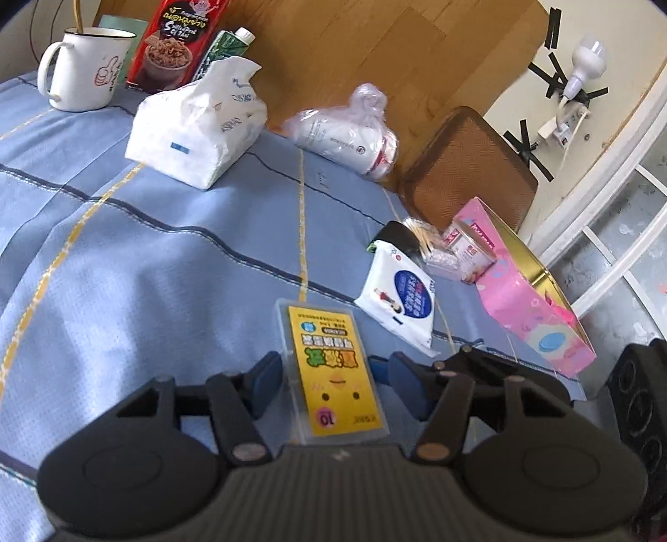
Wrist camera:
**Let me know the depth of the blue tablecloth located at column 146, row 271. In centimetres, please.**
13.9 cm.

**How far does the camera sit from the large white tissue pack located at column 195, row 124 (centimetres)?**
18.4 cm.

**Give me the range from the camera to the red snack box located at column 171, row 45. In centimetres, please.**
25.2 cm.

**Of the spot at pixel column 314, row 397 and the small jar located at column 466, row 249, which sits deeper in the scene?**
The small jar located at column 466, row 249.

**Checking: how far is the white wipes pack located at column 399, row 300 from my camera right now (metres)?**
0.246 m.

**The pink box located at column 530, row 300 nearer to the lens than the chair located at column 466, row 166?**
Yep.

